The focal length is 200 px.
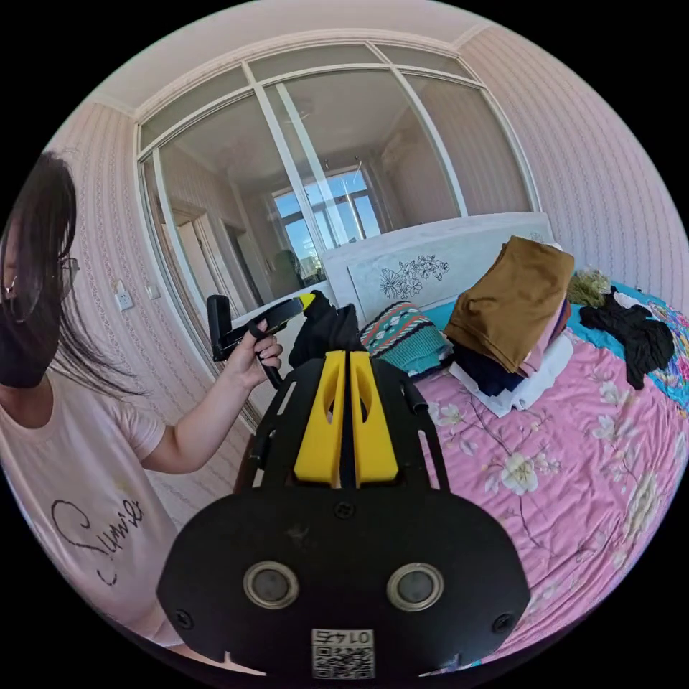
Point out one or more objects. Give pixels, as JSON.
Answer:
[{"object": "bed", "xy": [574, 460]}, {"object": "brown folded garment", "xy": [513, 301]}, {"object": "black short sleeve", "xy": [326, 331]}, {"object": "white headboard", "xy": [430, 262]}]

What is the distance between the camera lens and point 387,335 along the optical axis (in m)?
0.600
